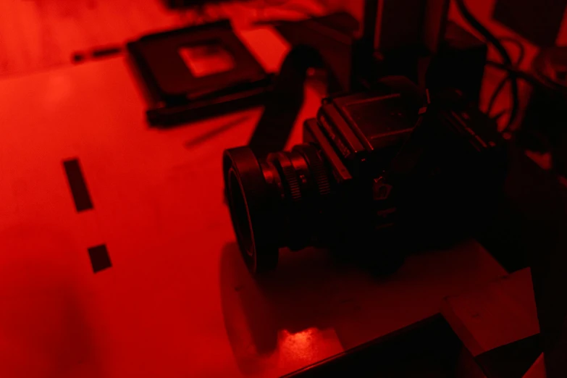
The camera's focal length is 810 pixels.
Find how much deeper the camera strap at pixel (284, 102) is than the camera at pixel (368, 179) in this image. Measure in inches. Roughly is fine. Answer: Approximately 5 inches
Relative to the camera, is the camera lens farther off than point (114, 145)? Answer: No
From the camera's point of view, which is nearer: point (95, 74) or point (551, 56)? Answer: Point (551, 56)
camera to point (250, 289) distance pls
Measure in inches. Roughly is fine. Answer: Approximately 21 inches
Report the point-to-point distance between point (95, 74) and the camera strap at pixel (284, 102). Measure in inches. Roughly is fine. Answer: Approximately 8 inches
